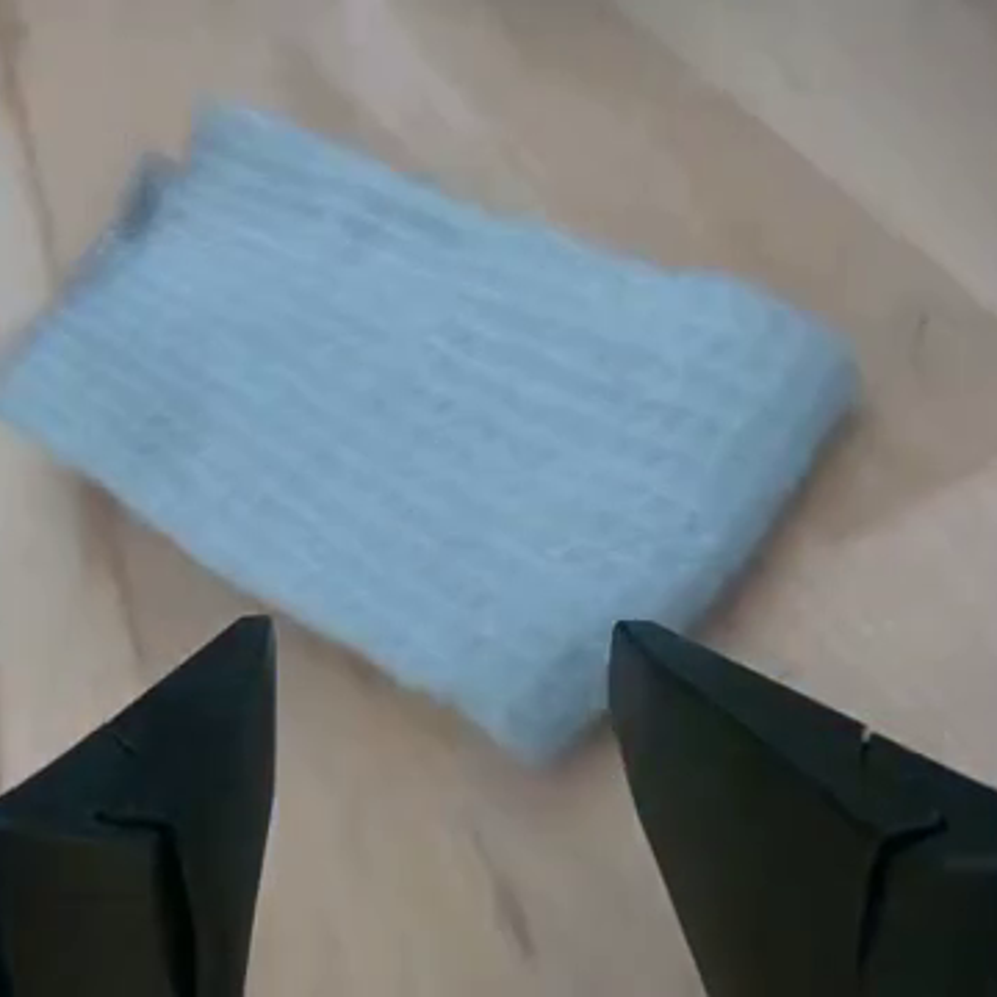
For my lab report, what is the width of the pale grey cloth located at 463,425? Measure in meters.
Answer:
0.105 meters.
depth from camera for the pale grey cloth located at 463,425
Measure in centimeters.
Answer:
19.1 centimeters.
